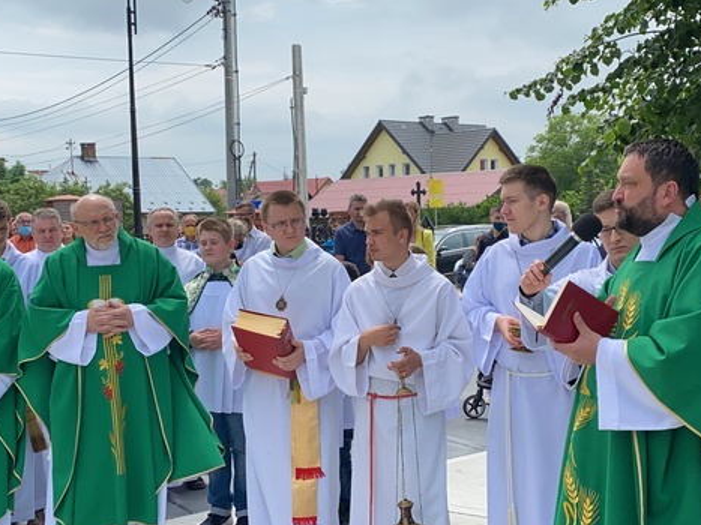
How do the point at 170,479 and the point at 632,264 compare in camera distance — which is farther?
the point at 170,479

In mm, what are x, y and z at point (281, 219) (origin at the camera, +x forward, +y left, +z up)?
(4956, 356, 221)

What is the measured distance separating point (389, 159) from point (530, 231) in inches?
2688

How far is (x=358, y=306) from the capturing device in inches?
181

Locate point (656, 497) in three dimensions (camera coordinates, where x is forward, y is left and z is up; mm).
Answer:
(3055, -988, -758)

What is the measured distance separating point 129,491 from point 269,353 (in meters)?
1.20

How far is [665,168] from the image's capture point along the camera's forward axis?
322 cm

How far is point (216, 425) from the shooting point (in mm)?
6581

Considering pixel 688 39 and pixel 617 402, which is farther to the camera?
pixel 688 39

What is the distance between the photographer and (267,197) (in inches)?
203

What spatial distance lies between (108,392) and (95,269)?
67 centimetres

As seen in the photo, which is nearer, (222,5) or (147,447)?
(147,447)

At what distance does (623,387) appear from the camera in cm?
301

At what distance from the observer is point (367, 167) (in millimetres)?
74435

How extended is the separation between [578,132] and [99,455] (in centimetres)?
5905

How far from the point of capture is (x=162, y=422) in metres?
5.20

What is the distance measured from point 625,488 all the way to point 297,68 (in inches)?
750

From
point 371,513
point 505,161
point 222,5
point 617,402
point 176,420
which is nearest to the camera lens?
point 617,402

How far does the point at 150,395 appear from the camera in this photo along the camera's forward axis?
5.22 m

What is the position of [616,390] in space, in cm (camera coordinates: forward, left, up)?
(302, -85, -41)

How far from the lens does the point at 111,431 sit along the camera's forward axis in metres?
5.09

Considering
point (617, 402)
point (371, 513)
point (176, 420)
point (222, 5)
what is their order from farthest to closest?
point (222, 5), point (176, 420), point (371, 513), point (617, 402)

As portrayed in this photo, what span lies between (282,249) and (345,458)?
157 centimetres
